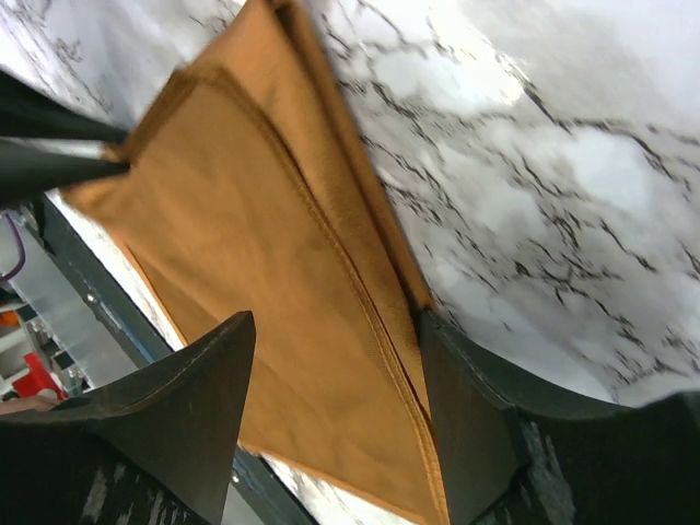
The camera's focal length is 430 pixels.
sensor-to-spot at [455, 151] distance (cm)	11.4
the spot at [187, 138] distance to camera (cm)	18.7
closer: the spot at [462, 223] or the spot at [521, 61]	spot at [521, 61]
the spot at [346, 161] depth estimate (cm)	13.8
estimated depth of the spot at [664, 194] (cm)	8.9
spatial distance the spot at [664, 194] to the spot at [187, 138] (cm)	17.3
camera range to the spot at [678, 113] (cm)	8.1
